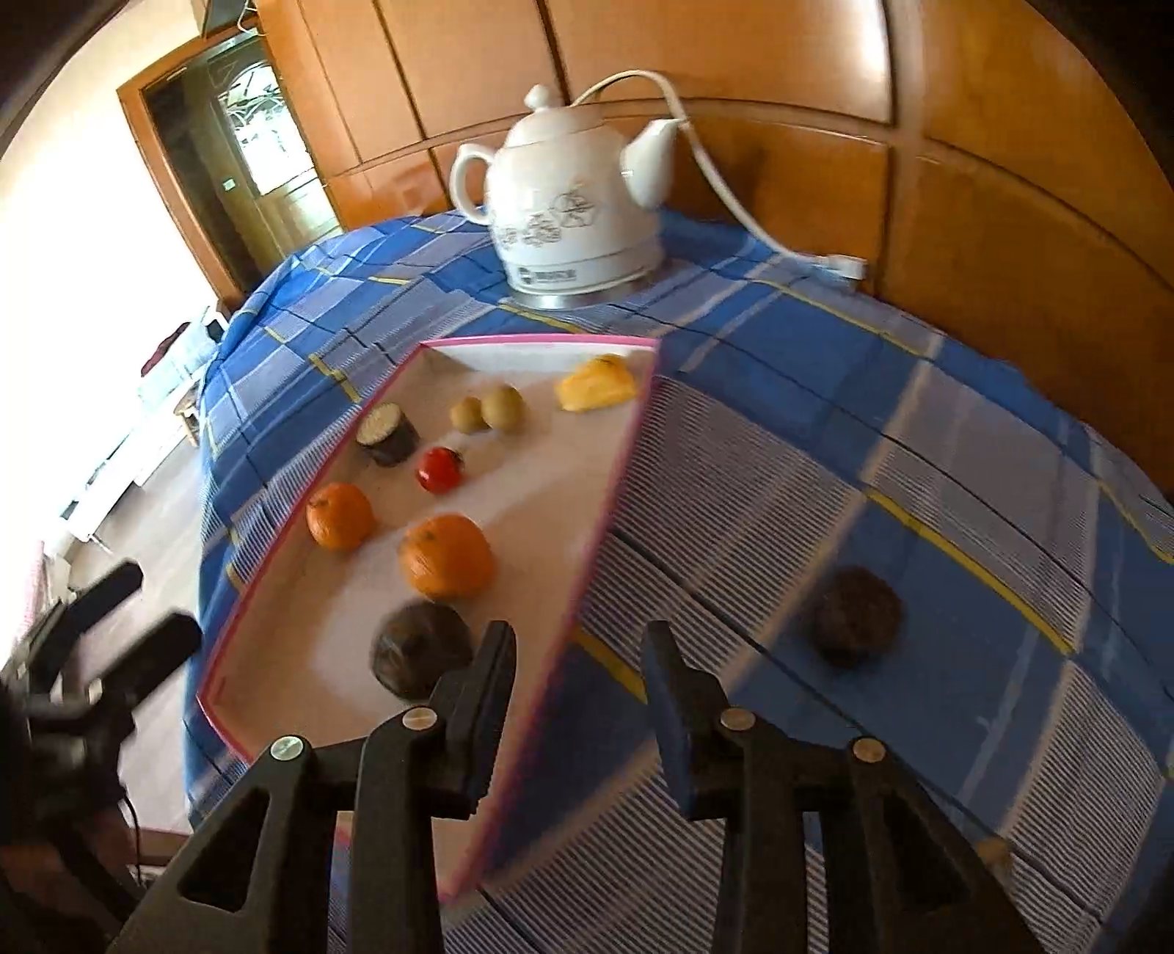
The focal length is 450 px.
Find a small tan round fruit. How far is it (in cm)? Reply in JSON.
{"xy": [503, 409], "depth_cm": 26.8}
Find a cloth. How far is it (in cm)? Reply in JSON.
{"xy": [817, 432], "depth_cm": 23.5}
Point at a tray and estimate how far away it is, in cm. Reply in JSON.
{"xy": [291, 660], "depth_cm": 21.1}
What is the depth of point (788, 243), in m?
0.36
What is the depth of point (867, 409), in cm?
23.9
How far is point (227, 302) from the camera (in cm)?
181.4
